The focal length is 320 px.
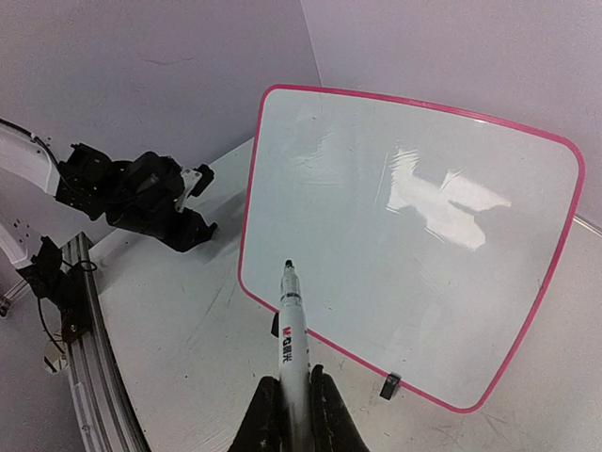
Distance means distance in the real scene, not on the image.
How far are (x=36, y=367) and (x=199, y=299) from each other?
1.279 feet

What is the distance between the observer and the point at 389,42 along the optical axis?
0.580m

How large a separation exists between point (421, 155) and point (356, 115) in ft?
0.252

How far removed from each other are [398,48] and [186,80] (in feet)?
1.524

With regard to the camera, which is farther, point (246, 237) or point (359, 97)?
point (246, 237)

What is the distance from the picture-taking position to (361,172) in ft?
1.015

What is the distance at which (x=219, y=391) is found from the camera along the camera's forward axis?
378mm

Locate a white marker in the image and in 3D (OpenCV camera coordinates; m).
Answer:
[292,339], at (-0.001, 0.036, 0.100)

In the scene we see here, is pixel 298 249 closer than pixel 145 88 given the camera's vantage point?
Yes

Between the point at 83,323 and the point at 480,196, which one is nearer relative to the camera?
the point at 480,196

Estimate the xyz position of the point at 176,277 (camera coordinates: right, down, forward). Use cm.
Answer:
(-20.6, 8.9, 53.7)

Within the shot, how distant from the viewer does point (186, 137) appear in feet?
2.379

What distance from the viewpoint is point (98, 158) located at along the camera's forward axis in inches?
15.08

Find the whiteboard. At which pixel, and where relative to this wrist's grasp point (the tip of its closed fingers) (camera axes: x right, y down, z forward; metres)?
[414, 235], offset (0.108, -0.042, 0.191)

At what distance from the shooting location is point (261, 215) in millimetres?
403

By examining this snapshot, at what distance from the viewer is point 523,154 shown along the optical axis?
0.693 feet

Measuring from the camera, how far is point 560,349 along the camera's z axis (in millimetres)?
289

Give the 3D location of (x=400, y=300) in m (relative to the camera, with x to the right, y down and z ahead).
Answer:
(0.104, 0.073, 0.301)

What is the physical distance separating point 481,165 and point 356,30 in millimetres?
554
